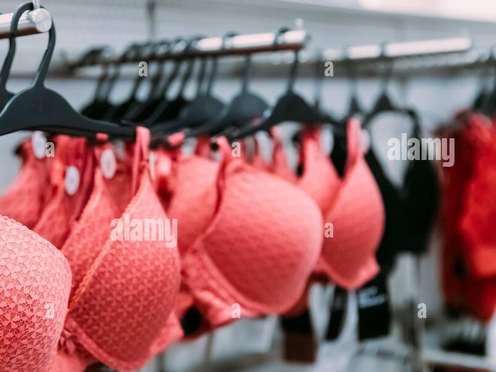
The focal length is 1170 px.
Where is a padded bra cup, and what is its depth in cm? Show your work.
Pixel: (253, 244)
Edge pixels: (227, 322), (273, 177)
Apparent span = √((273 − 227)² + (322 − 177)²) = 152 px
Real span ≈ 15.1 cm
Distance from the camera = focal length × real span / apparent span = 1170 × 15.1 / 152 = 116.2 cm
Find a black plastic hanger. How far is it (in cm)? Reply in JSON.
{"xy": [33, 111], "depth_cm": 96.8}
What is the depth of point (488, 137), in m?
1.63
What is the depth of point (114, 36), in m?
1.44
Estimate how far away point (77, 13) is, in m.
1.39
